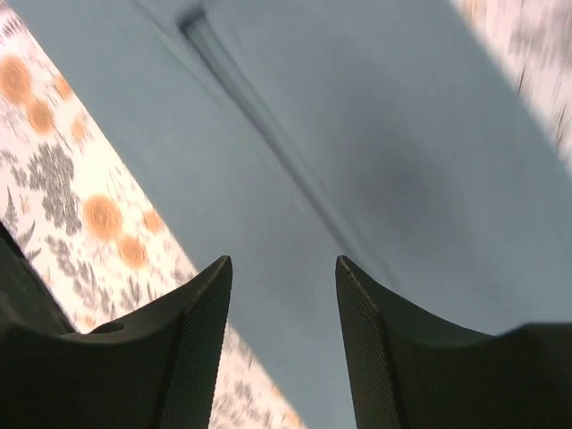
Identify whichever of the surface at (152, 153) and the surface at (339, 25) lies farther from the camera.
It would be the surface at (152, 153).
Identify whichever of the surface at (256, 365) and the surface at (350, 92) lies farther from the camera.
It would be the surface at (256, 365).
Identify whichever of the surface at (521, 22) and the surface at (350, 411) lies farther from the camera.
It would be the surface at (350, 411).
I'd like the distance from the camera to the surface at (53, 205). In centimeters, please.
Depth: 32.7 cm.
